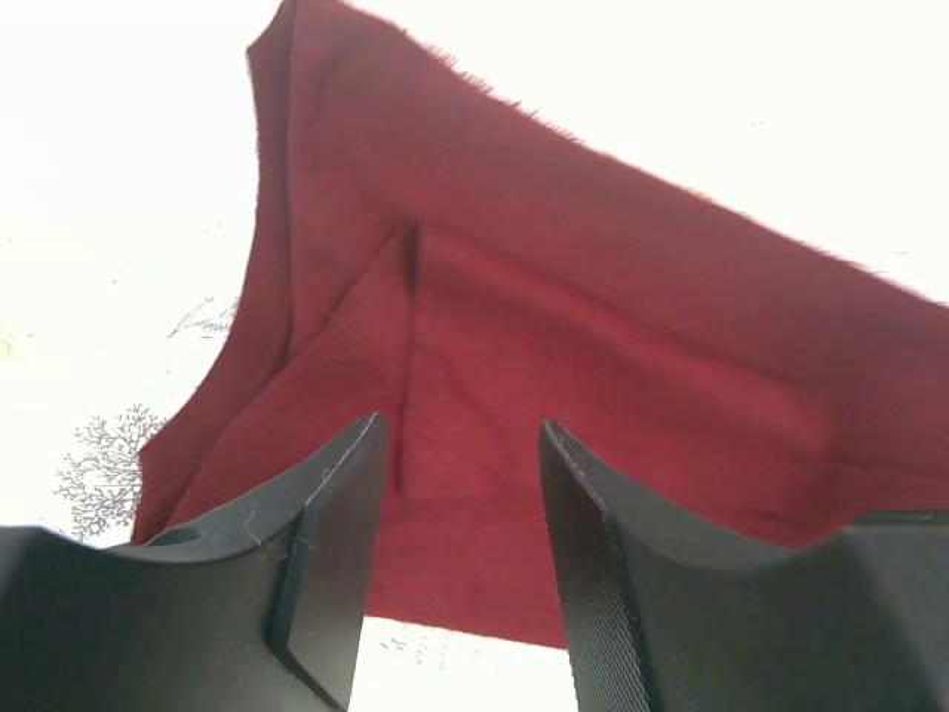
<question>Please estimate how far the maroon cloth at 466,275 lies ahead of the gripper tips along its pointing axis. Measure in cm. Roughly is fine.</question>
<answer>To be level with the maroon cloth at 466,275, the gripper must still advance 9cm.</answer>
